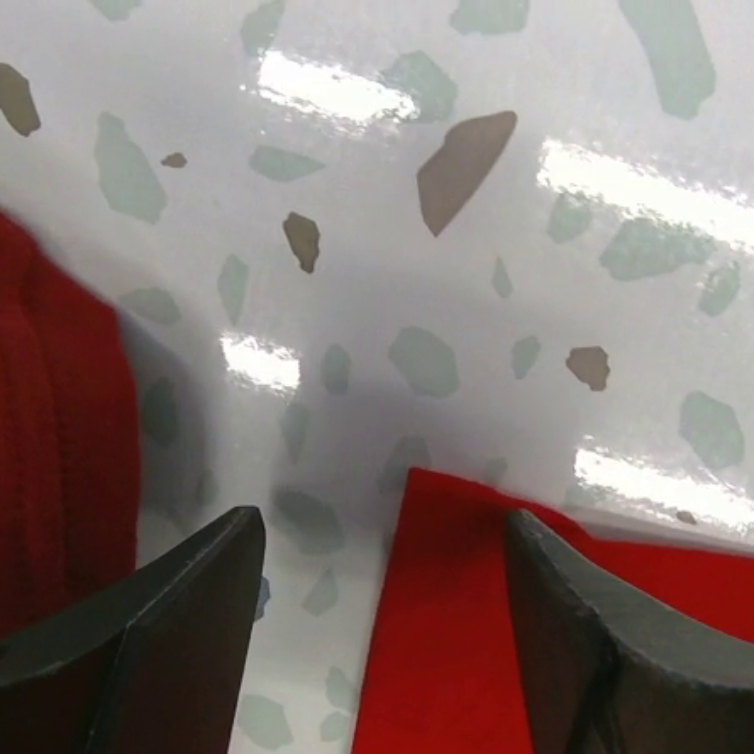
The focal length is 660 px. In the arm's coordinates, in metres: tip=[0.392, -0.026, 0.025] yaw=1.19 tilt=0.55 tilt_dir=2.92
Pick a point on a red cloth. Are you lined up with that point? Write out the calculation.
Red cloth: at (2, 431)
Where the gripper would land: (387, 500)
Gap right in the picture: about -0.060 m
Gap up in the picture: about 0.031 m
Picture right, in the arm's axes = (cos(yaw), sin(yaw)) = (cos(1.19), sin(1.19)) = (0.372, 0.928)
Picture up, in the arm's axes = (-sin(yaw), cos(yaw)) = (-0.928, 0.372)
Move = gap right * picture right + gap up * picture up = -0.060 * (0.372, 0.928) + 0.031 * (-0.928, 0.372) = (-0.051, -0.044) m
New position = tip + move = (0.392, -0.026) + (-0.051, -0.044) = (0.341, -0.070) m
Distance to move = sqrt((-0.051)^2 + (-0.044)^2) = 0.067 m
Lined up (within 0.02 m)? 0.067 >= 0.02, so no
